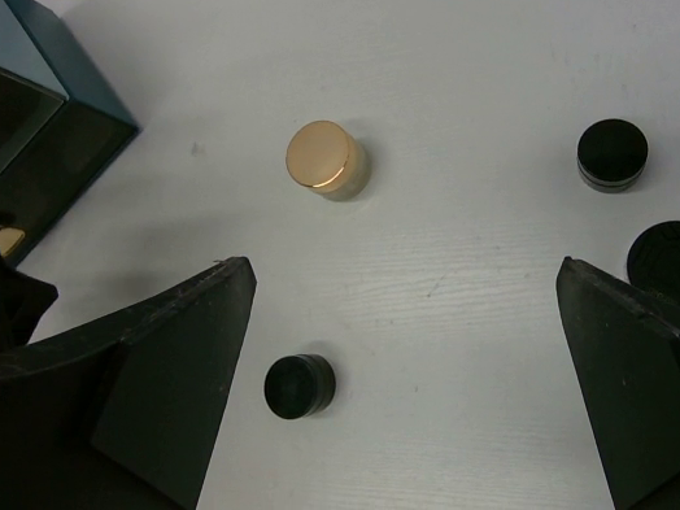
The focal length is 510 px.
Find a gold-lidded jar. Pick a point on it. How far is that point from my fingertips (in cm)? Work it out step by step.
Where the fingertips would meet: pixel (401, 268), depth ≈ 14.9 cm
Gold-lidded jar: pixel (326, 160), depth ≈ 39.6 cm
Forward = object depth - fingertip depth = 39.6 - 14.9 = 24.7 cm
Right of the fingertips ≈ -5.8 cm
Down from the fingertips ≈ -4.9 cm
Distance = sqrt(forward^2 + right^2 + down^2) = sqrt(24.7^2 + (-5.8)^2 + (-4.9)^2) = 25.8 cm
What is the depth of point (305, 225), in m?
0.44
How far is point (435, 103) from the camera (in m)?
0.43
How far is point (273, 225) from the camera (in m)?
0.45
